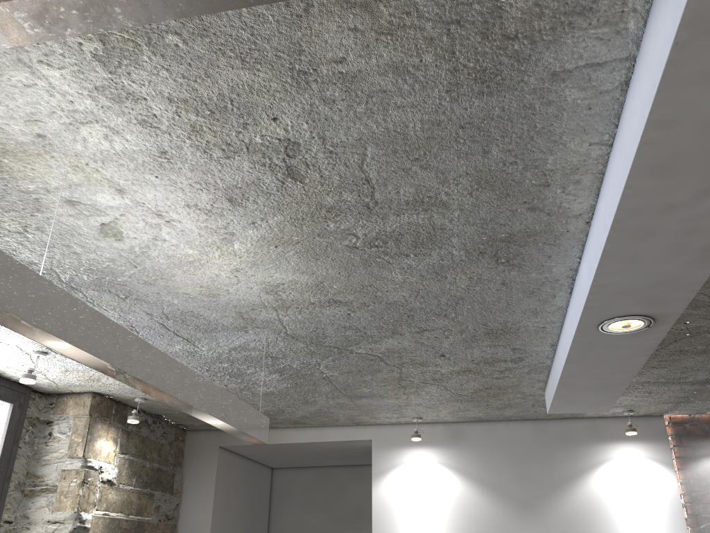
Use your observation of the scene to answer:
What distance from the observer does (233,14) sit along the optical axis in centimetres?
122

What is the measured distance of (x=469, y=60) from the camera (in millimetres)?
1329

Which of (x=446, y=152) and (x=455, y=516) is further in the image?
(x=455, y=516)

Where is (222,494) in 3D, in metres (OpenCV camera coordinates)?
(-1.10, 1.89, 5.10)

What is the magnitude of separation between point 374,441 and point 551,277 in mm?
2918

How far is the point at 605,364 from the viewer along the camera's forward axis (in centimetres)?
288

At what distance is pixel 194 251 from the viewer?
2.17 metres

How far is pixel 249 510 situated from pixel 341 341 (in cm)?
332

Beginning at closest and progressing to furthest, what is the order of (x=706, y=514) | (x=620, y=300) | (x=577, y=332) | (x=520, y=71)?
(x=520, y=71) < (x=620, y=300) < (x=577, y=332) < (x=706, y=514)

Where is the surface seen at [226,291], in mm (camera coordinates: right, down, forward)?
(-522, 103, 2495)

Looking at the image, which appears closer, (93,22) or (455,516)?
(93,22)

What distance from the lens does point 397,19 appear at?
4.03ft

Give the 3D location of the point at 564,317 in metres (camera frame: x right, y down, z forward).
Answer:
(0.93, 0.23, 2.72)

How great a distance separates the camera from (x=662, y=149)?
4.53ft

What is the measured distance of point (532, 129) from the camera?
1539 mm

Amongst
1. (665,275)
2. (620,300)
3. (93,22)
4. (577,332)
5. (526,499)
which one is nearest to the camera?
(93,22)

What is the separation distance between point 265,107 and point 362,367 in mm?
2215

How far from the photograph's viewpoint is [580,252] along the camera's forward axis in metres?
2.14

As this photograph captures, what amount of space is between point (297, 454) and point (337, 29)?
4801 mm

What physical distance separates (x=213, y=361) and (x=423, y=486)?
2143 millimetres

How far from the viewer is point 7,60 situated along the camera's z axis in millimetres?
1340

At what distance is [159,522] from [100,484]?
2.80 feet

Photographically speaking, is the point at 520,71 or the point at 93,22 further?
the point at 520,71
